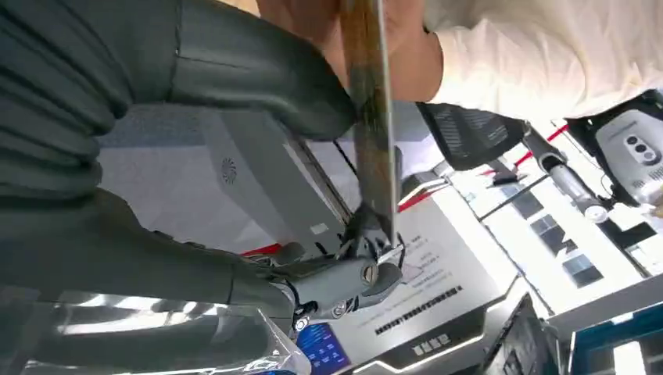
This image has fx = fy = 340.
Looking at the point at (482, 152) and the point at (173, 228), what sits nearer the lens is the point at (482, 152).
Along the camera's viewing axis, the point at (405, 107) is 3.00 m out.
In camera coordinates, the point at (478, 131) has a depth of 0.78 m.
